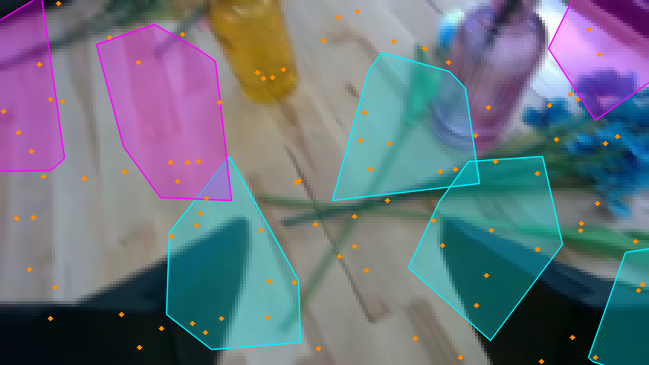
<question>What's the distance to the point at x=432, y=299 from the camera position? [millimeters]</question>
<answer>The point at x=432, y=299 sits about 229 mm away.</answer>
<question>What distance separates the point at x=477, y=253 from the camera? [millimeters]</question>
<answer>Close to 86 mm.</answer>
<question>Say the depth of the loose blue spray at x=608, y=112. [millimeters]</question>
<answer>Depth: 257 mm.</answer>
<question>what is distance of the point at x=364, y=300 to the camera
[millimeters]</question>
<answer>The point at x=364, y=300 sits about 234 mm away.</answer>
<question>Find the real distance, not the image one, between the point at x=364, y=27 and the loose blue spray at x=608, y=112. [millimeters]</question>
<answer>Best guess: 245 mm.</answer>
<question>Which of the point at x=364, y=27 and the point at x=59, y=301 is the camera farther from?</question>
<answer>The point at x=364, y=27, by depth.</answer>
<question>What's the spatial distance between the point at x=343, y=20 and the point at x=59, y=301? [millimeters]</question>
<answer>Just about 389 mm.</answer>
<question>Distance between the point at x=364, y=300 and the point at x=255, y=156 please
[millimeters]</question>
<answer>Straight line: 159 mm.</answer>
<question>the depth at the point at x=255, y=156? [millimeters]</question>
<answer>It's roughly 306 mm from the lens.</answer>
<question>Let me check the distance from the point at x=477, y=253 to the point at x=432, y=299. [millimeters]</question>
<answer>About 160 mm, straight-line.</answer>
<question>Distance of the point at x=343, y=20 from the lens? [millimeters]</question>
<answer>Somewhere near 385 mm.</answer>
